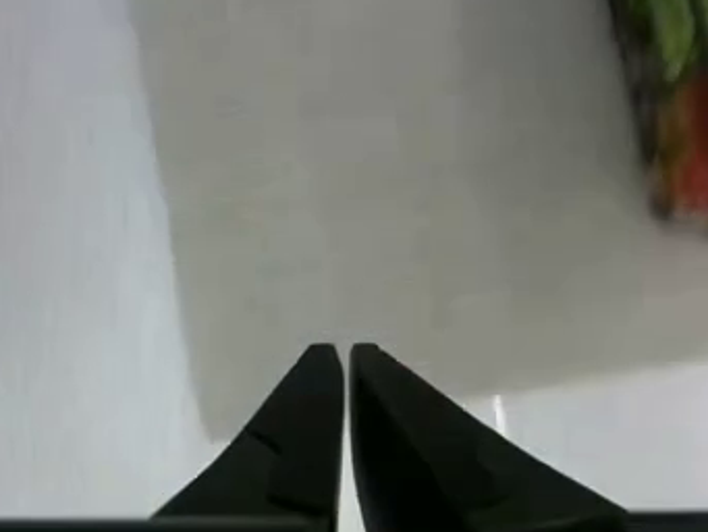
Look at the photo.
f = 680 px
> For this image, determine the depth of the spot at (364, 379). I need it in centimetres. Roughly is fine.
9
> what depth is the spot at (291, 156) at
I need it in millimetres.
334
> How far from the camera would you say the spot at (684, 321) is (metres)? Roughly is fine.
0.34
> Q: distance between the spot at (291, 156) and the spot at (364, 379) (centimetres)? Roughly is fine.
25
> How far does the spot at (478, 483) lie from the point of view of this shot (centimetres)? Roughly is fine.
7
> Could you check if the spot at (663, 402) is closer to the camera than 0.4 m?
yes
